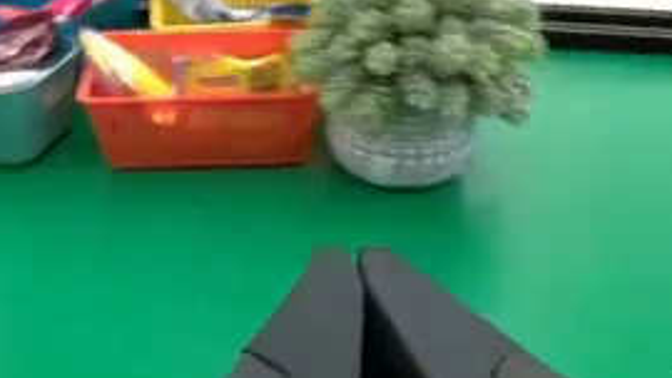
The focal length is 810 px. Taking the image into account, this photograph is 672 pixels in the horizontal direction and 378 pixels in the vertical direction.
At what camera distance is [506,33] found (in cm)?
47.4

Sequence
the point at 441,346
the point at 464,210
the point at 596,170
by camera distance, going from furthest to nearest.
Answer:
the point at 596,170 → the point at 464,210 → the point at 441,346

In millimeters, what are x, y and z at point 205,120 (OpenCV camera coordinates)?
(-83, -43, 503)

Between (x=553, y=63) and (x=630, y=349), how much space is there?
35.7 cm

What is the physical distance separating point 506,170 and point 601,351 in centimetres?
16.8

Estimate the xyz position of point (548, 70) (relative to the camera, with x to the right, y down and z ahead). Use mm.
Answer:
(176, -99, 687)

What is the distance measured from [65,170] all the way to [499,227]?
0.901ft

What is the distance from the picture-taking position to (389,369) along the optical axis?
8.4 centimetres

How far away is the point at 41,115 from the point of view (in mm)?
517

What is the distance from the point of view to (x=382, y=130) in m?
0.481

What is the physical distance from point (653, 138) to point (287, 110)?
26.4 centimetres

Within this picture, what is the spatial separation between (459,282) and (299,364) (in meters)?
0.368

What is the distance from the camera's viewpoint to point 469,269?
0.442 metres

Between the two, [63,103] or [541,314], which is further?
[63,103]

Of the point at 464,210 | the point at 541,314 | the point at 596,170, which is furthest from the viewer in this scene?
the point at 596,170

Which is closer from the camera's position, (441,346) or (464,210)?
(441,346)

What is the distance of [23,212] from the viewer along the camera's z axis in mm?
469

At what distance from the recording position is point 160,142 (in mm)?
511

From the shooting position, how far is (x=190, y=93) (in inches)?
19.63

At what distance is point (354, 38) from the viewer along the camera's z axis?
45.8 centimetres

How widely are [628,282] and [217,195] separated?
238 millimetres

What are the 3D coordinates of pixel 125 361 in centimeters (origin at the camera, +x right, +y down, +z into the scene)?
(-9.8, 8.0, 37.0)
